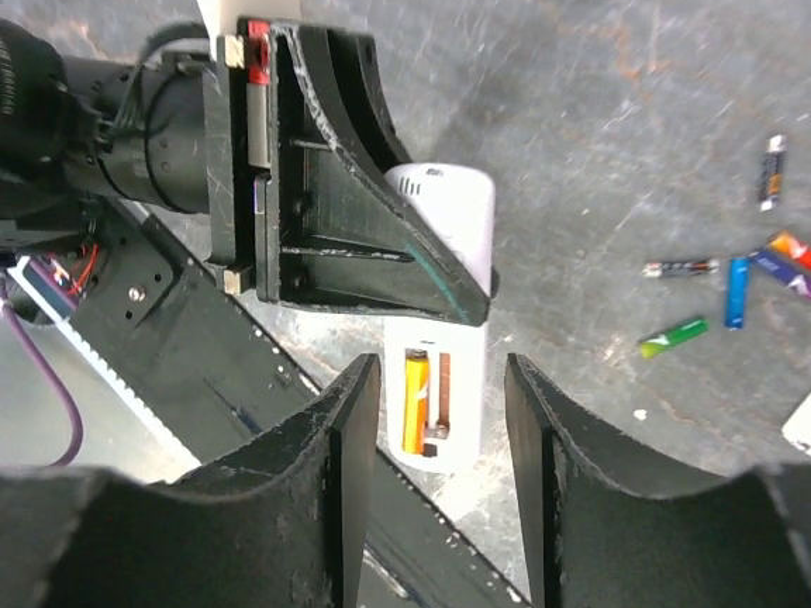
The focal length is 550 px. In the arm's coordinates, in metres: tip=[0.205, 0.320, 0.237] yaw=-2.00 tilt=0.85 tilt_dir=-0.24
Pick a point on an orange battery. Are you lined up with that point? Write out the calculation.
Orange battery: pixel (417, 361)
Going straight down, the gripper lands at: (481, 331)
Offset right in the image ≈ -0.028 m
Offset up in the image ≈ -0.014 m
Image right, in the arm's axes = (cos(yaw), sin(yaw)) = (cos(-2.00), sin(-2.00)) = (-0.416, -0.909)
Image up, in the arm's axes = (-sin(yaw), cos(yaw)) = (0.909, -0.416)
Move = offset right × image right + offset up × image up = -0.028 × (-0.416, -0.909) + (-0.014) × (0.909, -0.416) = (-0.001, 0.031) m
Goal = tip + move = (0.205, 0.320) + (-0.001, 0.031) = (0.204, 0.351) m
Length of the move = √((-0.001)² + 0.031²) = 0.031 m
Lined up (within 0.02 m)? 0.031 ≥ 0.02, so no
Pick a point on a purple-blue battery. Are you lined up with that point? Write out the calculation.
Purple-blue battery: pixel (768, 261)
Going straight down, the gripper lands at: (481, 331)
Offset right in the image ≈ 0.153 m
Offset up in the image ≈ 0.029 m
Image right, in the arm's axes = (cos(yaw), sin(yaw)) = (cos(-2.00), sin(-2.00)) = (-0.416, -0.909)
Image up, in the arm's axes = (-sin(yaw), cos(yaw)) = (0.909, -0.416)
Move = offset right × image right + offset up × image up = 0.153 × (-0.416, -0.909) + 0.029 × (0.909, -0.416) = (-0.037, -0.151) m
Goal = tip + move = (0.205, 0.320) + (-0.037, -0.151) = (0.168, 0.169) m
Length of the move = √((-0.037)² + (-0.151)²) = 0.155 m
Lined up (within 0.02 m)? 0.155 ≥ 0.02, so no
